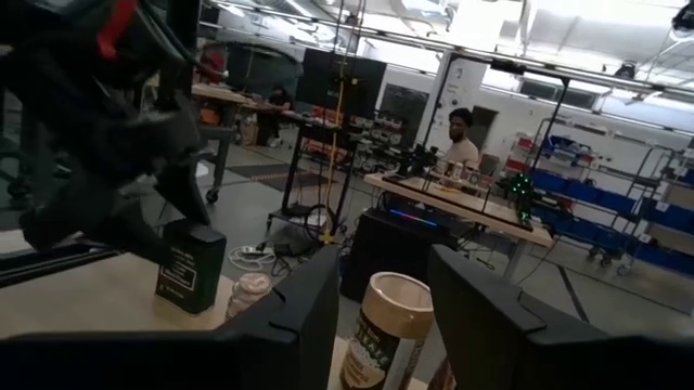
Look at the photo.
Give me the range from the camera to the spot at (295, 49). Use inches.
Around 211.7 in.

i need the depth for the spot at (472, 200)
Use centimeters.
Around 241.2 cm.

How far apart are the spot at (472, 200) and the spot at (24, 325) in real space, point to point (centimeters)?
Around 239.5 cm.

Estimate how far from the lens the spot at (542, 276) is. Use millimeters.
Around 3649 mm.

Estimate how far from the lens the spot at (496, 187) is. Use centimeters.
Around 249.9 cm.

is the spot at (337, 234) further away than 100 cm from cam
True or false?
True.

